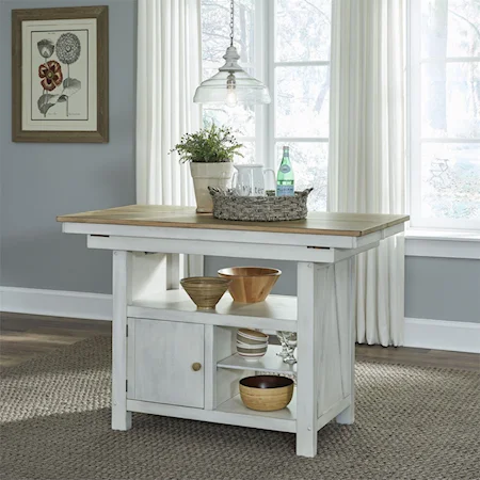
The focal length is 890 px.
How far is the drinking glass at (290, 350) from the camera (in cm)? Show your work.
Edges: (290, 332), (289, 364)
Actual size ≈ 12.2 cm
Size in the image = sqrt((290 - 289)^2 + (364 - 332)^2) = 32 px
Distance = focal length * actual size / size in the image = 890 * 12.2 / 32 = 339.3 cm
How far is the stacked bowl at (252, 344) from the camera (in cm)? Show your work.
Edges: (235, 343), (268, 343)
Actual size ≈ 12.5 cm
Size in the image = 268 - 235 = 33 px
Distance = focal length * actual size / size in the image = 890 * 12.5 / 33 = 337.1 cm
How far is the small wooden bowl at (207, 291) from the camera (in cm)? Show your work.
Edges: (180, 282), (229, 282)
Actual size ≈ 18.7 cm
Size in the image = 229 - 180 = 49 px
Distance = focal length * actual size / size in the image = 890 * 18.7 / 49 = 339.7 cm
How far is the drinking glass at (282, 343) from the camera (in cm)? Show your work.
Edges: (281, 331), (282, 359)
Actual size ≈ 10.6 cm
Size in the image = sqrt((282 - 281)^2 + (359 - 331)^2) = 28 px
Distance = focal length * actual size / size in the image = 890 * 10.6 / 28 = 336.9 cm
